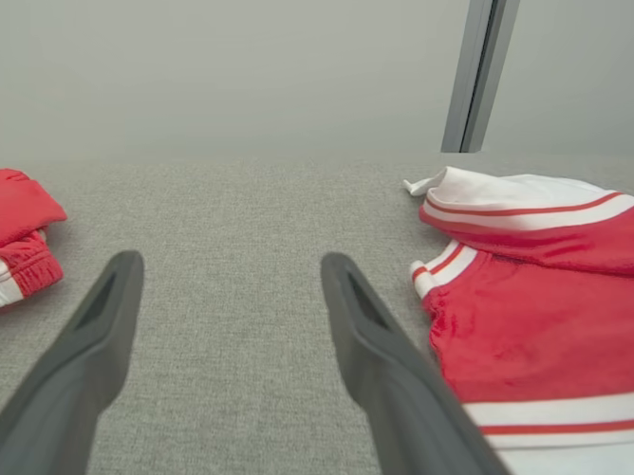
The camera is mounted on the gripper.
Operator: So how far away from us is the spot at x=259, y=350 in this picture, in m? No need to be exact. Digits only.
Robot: 0.23
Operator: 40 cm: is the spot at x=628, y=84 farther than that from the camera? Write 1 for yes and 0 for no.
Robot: 1
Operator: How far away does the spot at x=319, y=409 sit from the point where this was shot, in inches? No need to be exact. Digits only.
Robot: 8
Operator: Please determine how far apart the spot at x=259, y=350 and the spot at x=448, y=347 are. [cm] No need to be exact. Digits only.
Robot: 9
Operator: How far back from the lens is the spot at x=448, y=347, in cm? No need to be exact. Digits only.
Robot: 22
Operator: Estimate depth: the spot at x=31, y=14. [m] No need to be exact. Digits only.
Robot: 0.61
